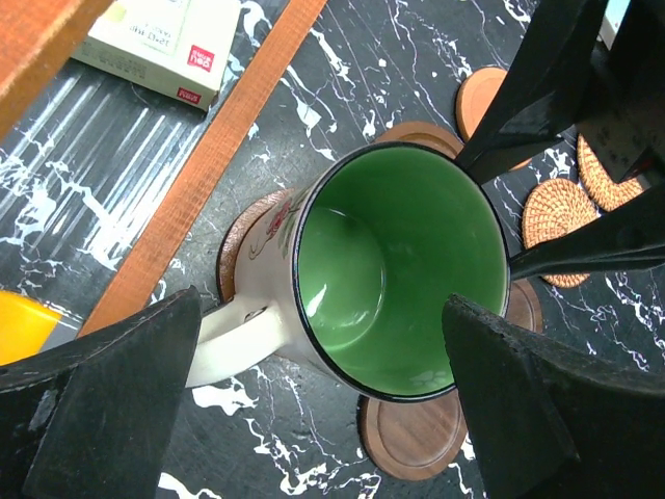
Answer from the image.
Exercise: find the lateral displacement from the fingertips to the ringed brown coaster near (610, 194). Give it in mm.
right: 278 millimeters
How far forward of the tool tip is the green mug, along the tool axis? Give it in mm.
roughly 69 millimeters
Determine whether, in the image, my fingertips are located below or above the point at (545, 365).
above
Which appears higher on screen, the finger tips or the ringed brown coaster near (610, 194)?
the ringed brown coaster near (610, 194)
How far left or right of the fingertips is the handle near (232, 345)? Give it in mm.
left: 30 millimeters
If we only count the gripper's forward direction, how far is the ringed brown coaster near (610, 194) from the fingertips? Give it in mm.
roughly 216 millimeters
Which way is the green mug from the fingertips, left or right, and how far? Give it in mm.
right: 16 millimeters
